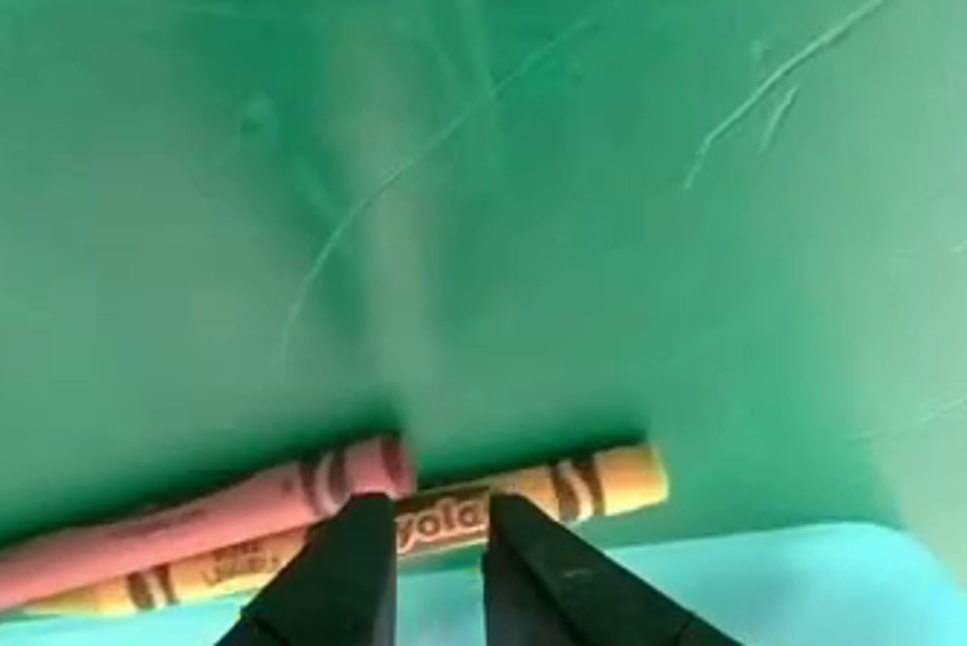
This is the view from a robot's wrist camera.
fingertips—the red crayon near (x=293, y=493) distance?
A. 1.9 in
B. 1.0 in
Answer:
B.
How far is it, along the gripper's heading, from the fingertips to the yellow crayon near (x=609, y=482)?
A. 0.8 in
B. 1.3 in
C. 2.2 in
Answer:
A.
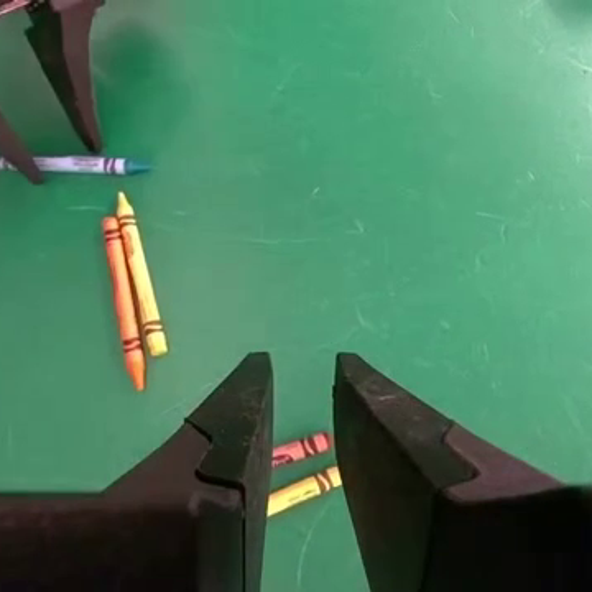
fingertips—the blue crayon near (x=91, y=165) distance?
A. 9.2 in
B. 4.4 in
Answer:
A.
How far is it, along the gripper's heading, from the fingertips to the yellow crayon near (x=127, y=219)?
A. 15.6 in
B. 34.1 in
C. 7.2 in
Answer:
C.
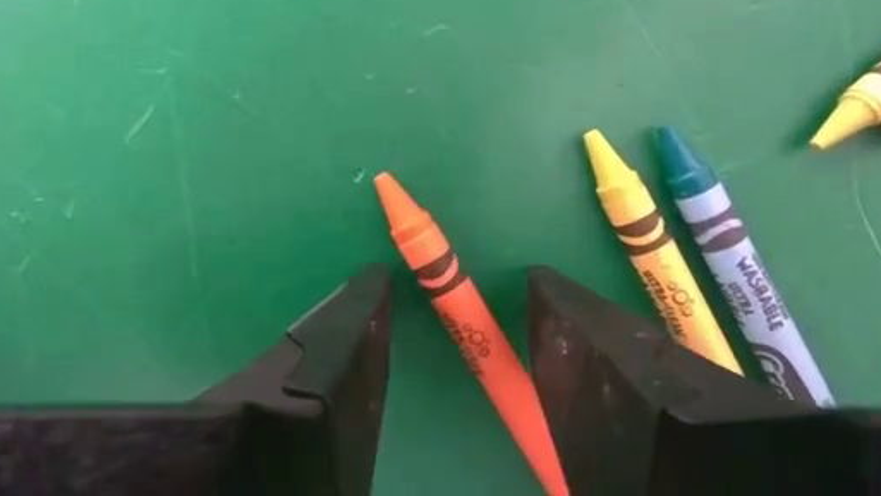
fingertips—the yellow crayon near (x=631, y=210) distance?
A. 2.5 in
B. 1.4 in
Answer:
B.
